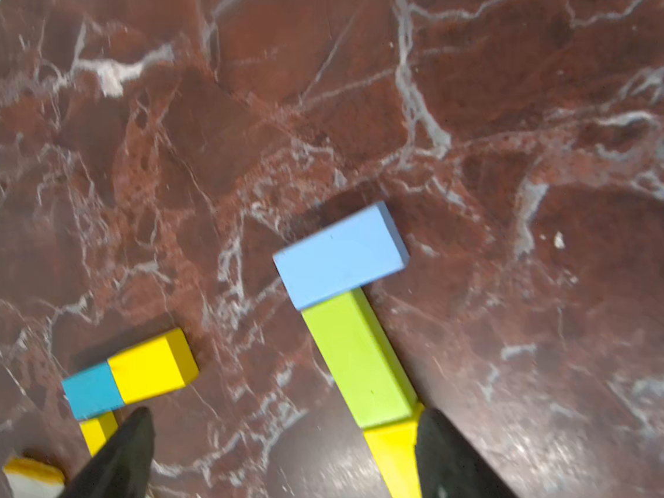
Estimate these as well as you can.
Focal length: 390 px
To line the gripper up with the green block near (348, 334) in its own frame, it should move 3.0 cm right and 5.2 cm down.
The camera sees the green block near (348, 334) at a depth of 19.1 cm.
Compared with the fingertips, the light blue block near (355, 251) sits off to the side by 3.3 cm right.
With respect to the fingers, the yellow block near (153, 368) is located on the left.
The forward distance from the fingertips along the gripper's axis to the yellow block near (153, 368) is 11.8 cm.
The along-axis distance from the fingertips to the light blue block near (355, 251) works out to 9.2 cm.
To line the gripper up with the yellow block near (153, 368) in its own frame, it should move 8.5 cm left and 11.5 cm down.
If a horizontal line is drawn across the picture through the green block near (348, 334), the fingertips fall below it.
